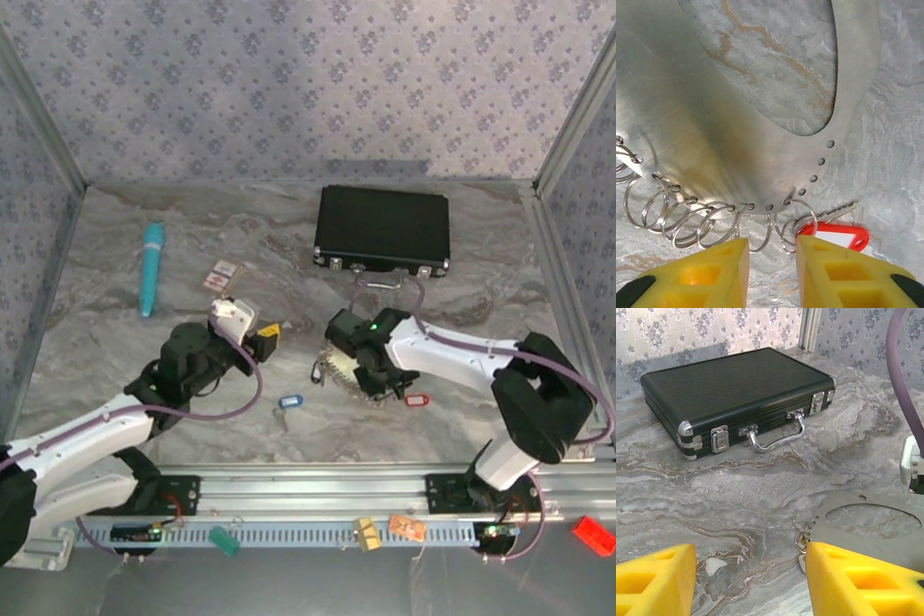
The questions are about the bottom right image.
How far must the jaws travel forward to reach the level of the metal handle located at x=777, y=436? 13.0 in
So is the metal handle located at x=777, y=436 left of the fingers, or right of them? Right
